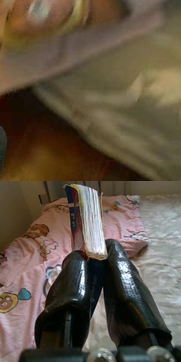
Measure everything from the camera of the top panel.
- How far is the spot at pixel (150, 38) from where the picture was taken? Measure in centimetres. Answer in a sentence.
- The distance from the camera to the spot at pixel (150, 38) is 27.7 centimetres.
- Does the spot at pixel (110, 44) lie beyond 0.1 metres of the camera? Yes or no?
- yes
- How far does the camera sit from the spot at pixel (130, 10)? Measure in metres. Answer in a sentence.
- The distance from the camera to the spot at pixel (130, 10) is 0.231 metres.
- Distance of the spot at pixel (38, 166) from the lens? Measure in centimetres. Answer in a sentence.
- The camera is separated from the spot at pixel (38, 166) by 65.2 centimetres.
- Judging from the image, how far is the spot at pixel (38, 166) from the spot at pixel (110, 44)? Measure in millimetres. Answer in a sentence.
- The real-world distance between the spot at pixel (38, 166) and the spot at pixel (110, 44) is approximately 453 millimetres.
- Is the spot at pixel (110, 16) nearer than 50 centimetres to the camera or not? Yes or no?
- yes
